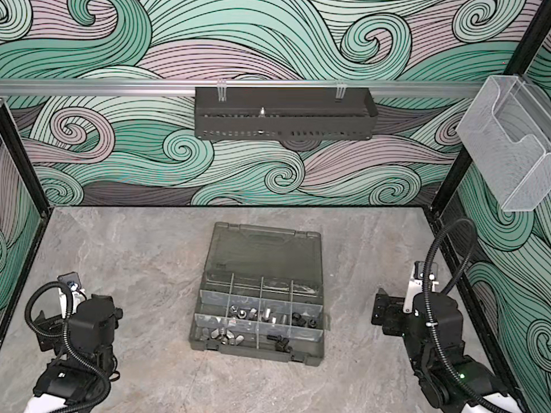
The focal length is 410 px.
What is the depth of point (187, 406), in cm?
86.6
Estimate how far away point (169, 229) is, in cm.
118.8
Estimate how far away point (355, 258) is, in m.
1.12
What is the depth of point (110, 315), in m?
0.62
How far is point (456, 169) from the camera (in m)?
1.15
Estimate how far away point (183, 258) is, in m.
1.12
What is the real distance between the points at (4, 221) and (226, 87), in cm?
65.8
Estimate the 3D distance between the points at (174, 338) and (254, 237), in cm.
37.0
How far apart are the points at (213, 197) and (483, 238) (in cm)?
73.6
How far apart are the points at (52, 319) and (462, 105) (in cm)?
105.2
